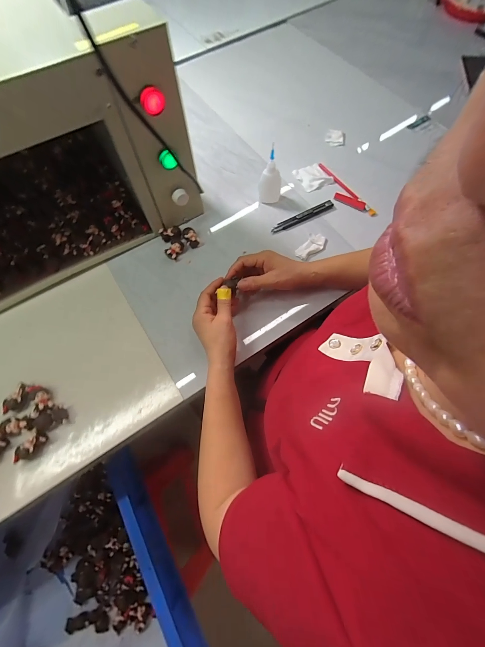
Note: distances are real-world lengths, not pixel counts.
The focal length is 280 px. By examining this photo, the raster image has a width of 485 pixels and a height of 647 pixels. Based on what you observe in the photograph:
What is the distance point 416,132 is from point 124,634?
1.226 metres

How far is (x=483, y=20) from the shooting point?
0.814 meters

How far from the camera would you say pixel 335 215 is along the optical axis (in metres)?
0.557

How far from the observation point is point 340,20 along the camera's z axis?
3.004ft

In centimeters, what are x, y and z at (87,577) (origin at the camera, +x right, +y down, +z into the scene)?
(-30.4, 49.9, 54.5)

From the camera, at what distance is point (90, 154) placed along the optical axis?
54.7 centimetres

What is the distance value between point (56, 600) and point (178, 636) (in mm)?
306

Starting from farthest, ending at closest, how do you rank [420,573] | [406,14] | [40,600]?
[406,14] > [40,600] > [420,573]

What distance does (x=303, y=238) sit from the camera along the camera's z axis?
0.547 meters

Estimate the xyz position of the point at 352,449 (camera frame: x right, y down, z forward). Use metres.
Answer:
(0.072, 0.082, 0.181)

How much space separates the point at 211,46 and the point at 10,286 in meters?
0.866

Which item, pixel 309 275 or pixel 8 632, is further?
pixel 8 632

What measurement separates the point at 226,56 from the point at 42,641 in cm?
145.0

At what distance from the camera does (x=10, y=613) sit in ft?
1.738

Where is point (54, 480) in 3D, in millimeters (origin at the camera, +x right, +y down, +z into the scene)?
(-259, 216, 383)

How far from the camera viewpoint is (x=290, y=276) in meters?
0.433

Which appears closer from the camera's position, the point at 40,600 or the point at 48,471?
the point at 48,471

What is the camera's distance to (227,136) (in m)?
0.664

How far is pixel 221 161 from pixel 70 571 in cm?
92.0

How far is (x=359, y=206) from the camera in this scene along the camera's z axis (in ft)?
1.835

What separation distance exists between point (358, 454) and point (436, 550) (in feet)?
0.180

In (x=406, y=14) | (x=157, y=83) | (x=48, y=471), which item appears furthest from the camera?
(x=406, y=14)

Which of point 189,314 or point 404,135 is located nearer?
point 189,314
